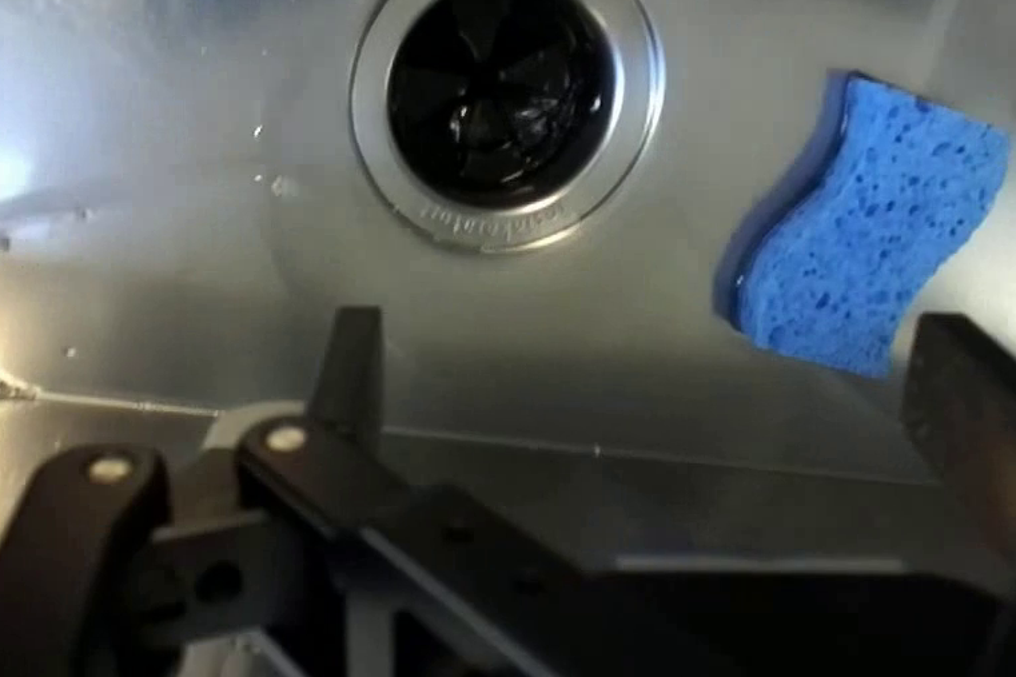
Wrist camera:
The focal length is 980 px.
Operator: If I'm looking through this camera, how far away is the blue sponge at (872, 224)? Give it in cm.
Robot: 38.8 centimetres
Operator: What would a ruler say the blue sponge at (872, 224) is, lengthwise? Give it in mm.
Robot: 114 millimetres
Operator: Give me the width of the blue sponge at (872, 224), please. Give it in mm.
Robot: 73 millimetres
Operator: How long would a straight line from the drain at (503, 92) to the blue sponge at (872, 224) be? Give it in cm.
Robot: 15.5 centimetres
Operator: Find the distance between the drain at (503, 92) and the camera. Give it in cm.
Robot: 39.4 centimetres
